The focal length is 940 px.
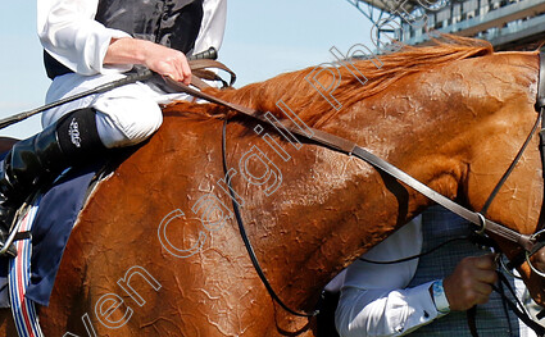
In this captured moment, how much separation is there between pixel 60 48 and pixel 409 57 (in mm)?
1008

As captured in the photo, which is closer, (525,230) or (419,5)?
(525,230)

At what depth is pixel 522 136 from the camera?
2.36 metres

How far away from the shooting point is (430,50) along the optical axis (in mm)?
2571

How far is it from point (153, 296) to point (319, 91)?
71 cm

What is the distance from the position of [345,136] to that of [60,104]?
89 centimetres

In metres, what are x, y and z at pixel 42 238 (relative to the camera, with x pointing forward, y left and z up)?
(2.65, 0.65, -0.20)

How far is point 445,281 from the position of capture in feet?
8.59

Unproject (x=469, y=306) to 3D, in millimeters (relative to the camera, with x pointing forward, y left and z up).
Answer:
(2564, -513, -360)

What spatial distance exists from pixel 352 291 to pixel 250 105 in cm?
64

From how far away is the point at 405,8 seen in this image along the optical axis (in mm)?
3626

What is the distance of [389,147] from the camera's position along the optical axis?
245 centimetres

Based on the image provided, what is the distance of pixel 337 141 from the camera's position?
2.46 meters

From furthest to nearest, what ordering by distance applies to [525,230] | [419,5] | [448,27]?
[448,27], [419,5], [525,230]

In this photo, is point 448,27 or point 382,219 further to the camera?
point 448,27

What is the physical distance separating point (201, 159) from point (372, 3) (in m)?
36.6

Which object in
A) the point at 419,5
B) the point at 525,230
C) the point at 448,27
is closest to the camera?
the point at 525,230

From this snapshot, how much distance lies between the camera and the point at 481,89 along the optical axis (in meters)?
2.41

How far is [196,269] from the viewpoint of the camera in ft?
7.87

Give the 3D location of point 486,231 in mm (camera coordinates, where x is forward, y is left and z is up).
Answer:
(2398, -523, -152)

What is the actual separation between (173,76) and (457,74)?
77 centimetres

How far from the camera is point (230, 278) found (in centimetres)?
241

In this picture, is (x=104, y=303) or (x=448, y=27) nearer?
(x=104, y=303)
